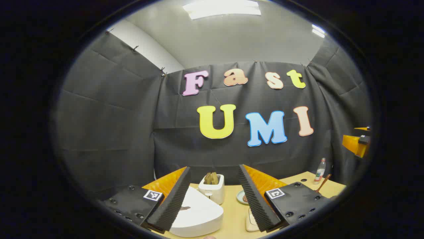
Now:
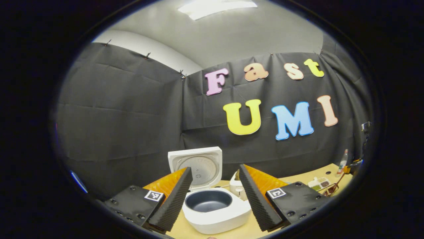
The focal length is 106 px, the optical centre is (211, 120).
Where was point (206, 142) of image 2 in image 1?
[176, 143]
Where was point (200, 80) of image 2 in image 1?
[179, 79]
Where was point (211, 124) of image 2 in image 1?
[183, 125]
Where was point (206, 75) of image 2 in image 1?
[185, 75]
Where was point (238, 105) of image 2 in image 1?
[213, 108]
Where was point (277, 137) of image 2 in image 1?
[249, 143]
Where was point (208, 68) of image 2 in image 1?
[189, 69]
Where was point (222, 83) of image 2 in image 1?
[200, 84]
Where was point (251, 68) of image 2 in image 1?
[232, 73]
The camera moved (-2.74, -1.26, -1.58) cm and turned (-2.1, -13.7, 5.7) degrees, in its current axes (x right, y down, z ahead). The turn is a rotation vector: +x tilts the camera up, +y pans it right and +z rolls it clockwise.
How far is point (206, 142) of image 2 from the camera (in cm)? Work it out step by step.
Same point in image 1: (176, 143)
Lens distortion: too large to triangulate
Depth by eye ≈ 103.8 cm
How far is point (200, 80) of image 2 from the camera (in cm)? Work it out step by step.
Same point in image 1: (179, 79)
Lens distortion: too large to triangulate
Depth by eye ≈ 128.6 cm
